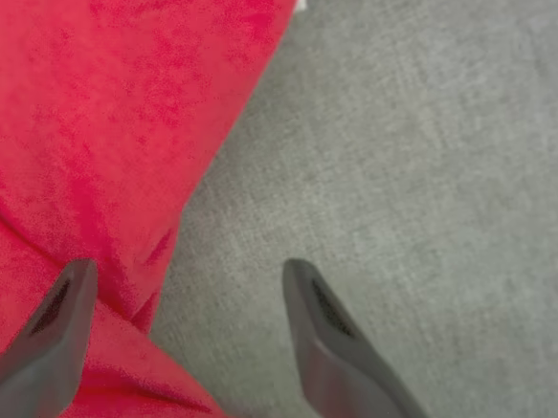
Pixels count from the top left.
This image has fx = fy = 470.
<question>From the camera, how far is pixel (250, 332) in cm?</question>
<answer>13.8</answer>
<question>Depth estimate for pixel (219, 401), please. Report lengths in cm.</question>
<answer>14.0</answer>
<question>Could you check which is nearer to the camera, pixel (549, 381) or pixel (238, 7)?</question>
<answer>pixel (238, 7)</answer>
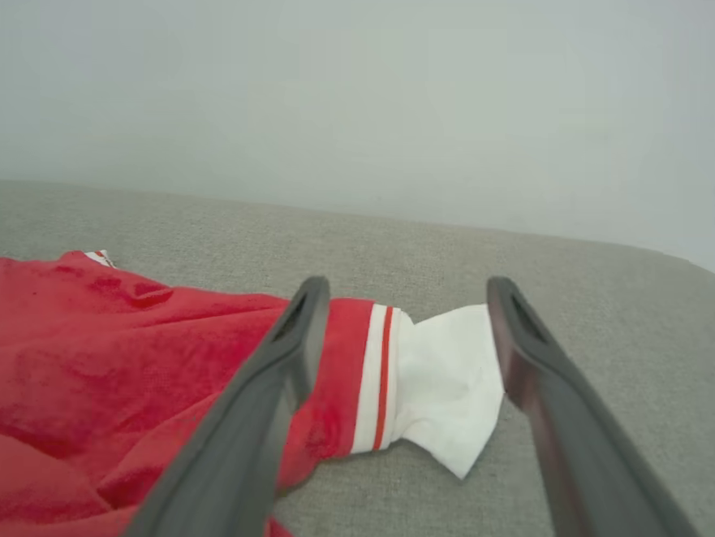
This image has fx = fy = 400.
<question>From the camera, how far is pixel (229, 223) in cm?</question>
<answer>38.0</answer>
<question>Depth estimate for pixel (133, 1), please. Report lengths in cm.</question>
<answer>48.5</answer>
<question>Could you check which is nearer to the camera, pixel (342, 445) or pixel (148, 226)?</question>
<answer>pixel (342, 445)</answer>
